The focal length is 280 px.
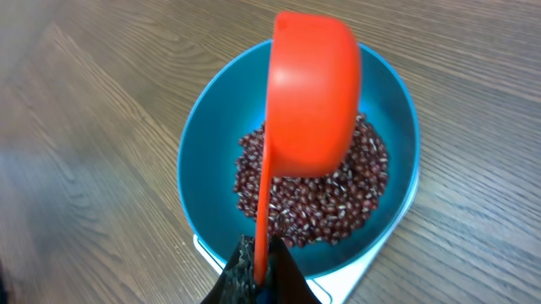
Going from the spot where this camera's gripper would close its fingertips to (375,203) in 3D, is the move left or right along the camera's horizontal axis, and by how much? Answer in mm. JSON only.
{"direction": "right", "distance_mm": 75}

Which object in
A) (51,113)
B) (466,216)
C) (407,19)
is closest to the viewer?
(466,216)

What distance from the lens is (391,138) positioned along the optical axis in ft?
0.624

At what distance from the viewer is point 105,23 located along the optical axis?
1.810ft

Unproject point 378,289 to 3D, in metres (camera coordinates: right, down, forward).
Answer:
(0.088, 0.111, 0.218)

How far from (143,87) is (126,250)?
0.243 metres

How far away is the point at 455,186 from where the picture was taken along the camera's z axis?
0.216m

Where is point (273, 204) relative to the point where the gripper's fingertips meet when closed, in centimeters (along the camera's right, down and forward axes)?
(0.4, 0.8, 12.4)

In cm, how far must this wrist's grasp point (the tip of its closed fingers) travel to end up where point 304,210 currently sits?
11.4

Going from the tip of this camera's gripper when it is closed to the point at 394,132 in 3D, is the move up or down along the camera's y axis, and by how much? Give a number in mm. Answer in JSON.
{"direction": "up", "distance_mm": 47}

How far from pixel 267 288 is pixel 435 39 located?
28.3cm

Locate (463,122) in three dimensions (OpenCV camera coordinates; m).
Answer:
(0.163, -0.023, 0.227)

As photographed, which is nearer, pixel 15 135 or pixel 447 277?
pixel 447 277

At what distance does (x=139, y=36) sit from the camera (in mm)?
480

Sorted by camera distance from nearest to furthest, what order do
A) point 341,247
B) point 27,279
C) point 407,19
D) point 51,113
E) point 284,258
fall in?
point 284,258
point 341,247
point 407,19
point 27,279
point 51,113

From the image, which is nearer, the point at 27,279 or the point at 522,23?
the point at 522,23

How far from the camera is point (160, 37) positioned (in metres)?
0.452

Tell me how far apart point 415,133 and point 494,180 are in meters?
0.120

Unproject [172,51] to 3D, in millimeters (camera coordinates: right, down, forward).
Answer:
(-150, -156, 428)

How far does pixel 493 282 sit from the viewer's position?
190mm

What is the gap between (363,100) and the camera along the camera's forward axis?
209 mm

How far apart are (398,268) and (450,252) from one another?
39 mm

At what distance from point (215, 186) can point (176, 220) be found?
12.8 cm

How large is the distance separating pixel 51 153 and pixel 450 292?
61.5 cm

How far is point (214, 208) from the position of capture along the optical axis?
0.712ft

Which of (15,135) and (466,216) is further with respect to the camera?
(15,135)

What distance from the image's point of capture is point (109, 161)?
0.414 metres
